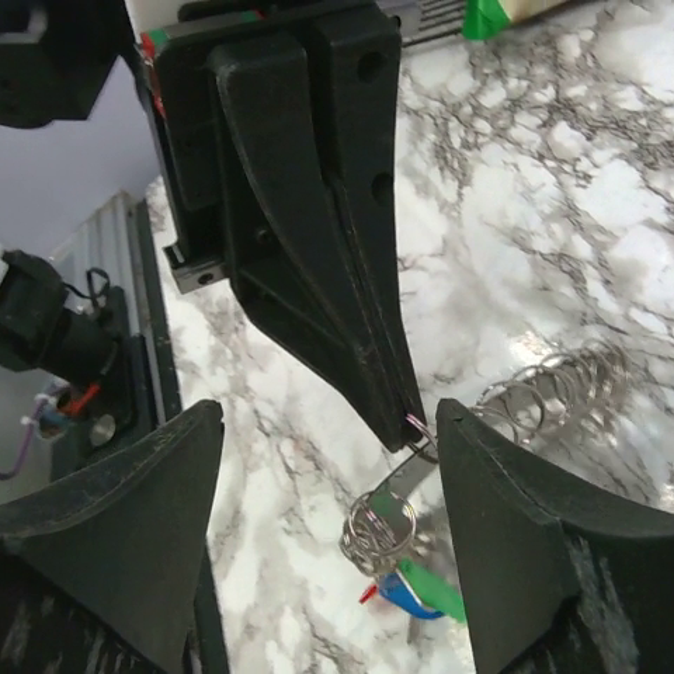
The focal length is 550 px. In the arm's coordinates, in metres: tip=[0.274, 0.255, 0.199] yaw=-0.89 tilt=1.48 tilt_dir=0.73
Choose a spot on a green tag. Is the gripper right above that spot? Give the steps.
Green tag: pixel (437, 596)
Where the gripper would land: (412, 479)
Error right in the image ~ -0.036 m (as if seen from straight overhead; perspective puts the point's pixel right of the landing spot)
Error up in the image ~ -0.019 m
Image right, in the arm's axes = (cos(yaw), sin(yaw)) = (cos(-0.89), sin(-0.89)) = (0.629, -0.777)
Image up, in the arm's axes = (-sin(yaw), cos(yaw)) = (0.777, 0.629)
Move = error right * image right + error up * image up = -0.036 * (0.629, -0.777) + (-0.019) * (0.777, 0.629) = (-0.037, 0.016) m
Target = tip + move = (0.274, 0.255) + (-0.037, 0.016) = (0.237, 0.271) m
Distance to move = sqrt((-0.037)**2 + 0.016**2) = 0.040 m
Lined up (within 0.02 m)? 0.040 >= 0.02, so no
